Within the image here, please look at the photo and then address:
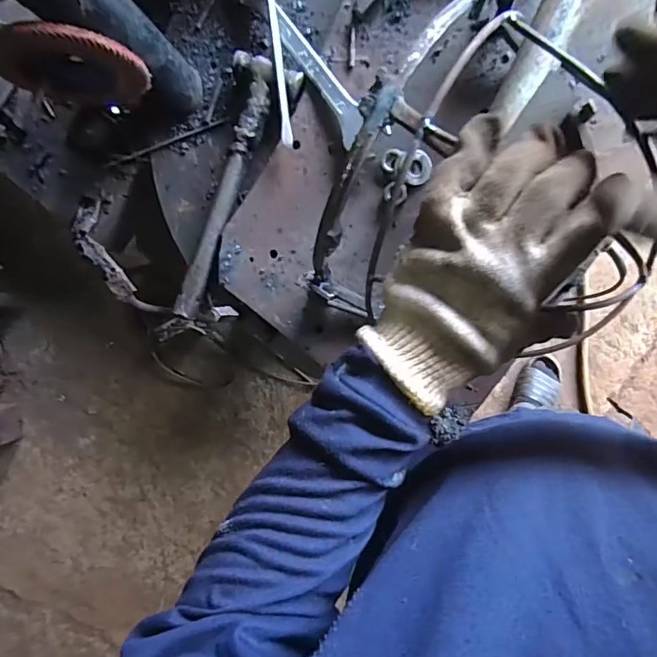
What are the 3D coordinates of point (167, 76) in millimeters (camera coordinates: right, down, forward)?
(-127, -200, 416)

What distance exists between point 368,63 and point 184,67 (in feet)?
0.514

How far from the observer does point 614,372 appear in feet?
3.824

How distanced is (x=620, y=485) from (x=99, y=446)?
4.605ft

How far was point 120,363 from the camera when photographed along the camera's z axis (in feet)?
4.554

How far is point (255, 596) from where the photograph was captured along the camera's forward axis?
25.9 cm

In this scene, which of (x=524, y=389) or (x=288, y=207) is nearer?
(x=288, y=207)

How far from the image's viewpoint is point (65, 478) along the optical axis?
139.5 cm

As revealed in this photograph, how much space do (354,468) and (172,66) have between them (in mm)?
354

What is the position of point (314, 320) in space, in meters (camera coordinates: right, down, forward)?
(-0.011, -0.005, 0.435)

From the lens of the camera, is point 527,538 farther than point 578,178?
No

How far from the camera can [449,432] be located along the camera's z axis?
0.406 m

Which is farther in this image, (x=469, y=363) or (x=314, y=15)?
(x=314, y=15)

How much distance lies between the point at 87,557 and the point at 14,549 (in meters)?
0.215

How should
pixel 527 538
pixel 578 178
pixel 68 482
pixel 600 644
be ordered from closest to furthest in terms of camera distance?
1. pixel 600 644
2. pixel 527 538
3. pixel 578 178
4. pixel 68 482

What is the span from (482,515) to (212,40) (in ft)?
1.528

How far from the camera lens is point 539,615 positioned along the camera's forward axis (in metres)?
0.193

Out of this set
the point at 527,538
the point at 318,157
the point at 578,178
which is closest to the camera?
the point at 527,538

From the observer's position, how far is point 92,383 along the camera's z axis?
4.589 feet

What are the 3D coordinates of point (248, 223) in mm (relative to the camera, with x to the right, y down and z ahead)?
(-70, -92, 448)

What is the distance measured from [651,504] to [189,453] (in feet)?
4.245

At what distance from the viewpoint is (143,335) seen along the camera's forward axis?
1.377 meters

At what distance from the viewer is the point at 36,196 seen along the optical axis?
1.711ft
